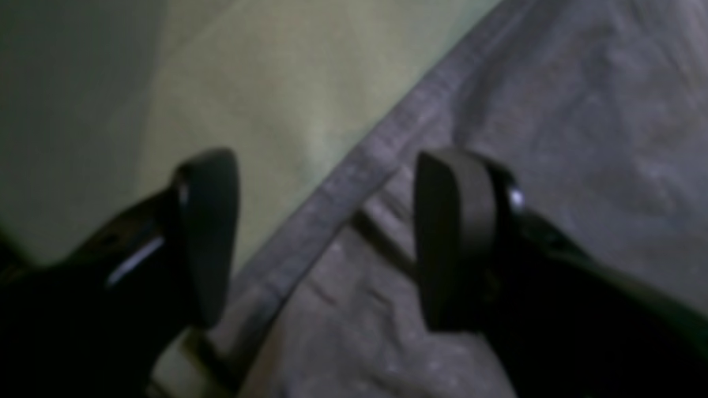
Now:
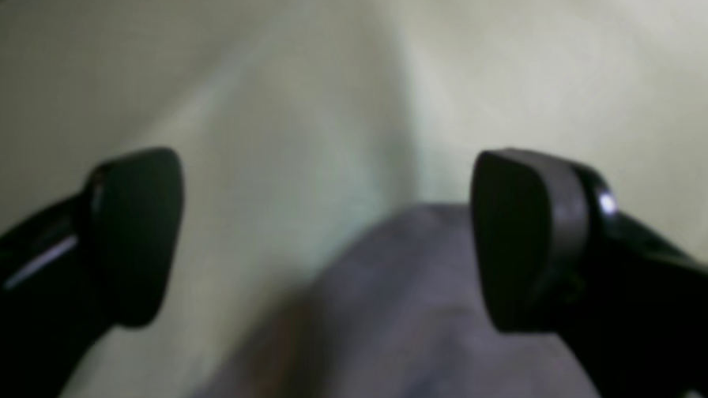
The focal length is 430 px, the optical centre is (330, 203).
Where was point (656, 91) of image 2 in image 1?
out of view
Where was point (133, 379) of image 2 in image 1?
[336, 104]
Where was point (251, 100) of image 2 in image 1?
out of view
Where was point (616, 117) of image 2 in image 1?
out of view
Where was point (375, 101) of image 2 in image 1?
out of view
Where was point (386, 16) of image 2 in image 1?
out of view
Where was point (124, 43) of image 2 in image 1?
out of view
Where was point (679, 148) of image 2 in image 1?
out of view
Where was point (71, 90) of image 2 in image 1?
out of view
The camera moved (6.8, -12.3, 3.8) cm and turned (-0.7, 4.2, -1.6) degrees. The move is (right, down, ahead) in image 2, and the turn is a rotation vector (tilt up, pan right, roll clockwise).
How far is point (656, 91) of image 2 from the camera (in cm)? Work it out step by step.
Match in image 1: out of view, so can't triangulate
Depth ≈ 23.1 cm
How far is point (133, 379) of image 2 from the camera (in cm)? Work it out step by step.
Match in image 1: (336, 104)
Lens distortion: small
Without the rotation = (336, 104) rotated by (0.7, -4.2, 1.6) degrees = (307, 98)
Parallax in y = 98 − 379 = -281 px
Pixels from centre = 98 − 203 = -105 px
Depth = (focal length × move down − pixels from centre × move ahead) / parallax = (430 × (-12.3) − (-105) × 3.8) / (-281) = (-5289 − (-399)) / (-281) = -4890 / (-281) = 17.4 cm
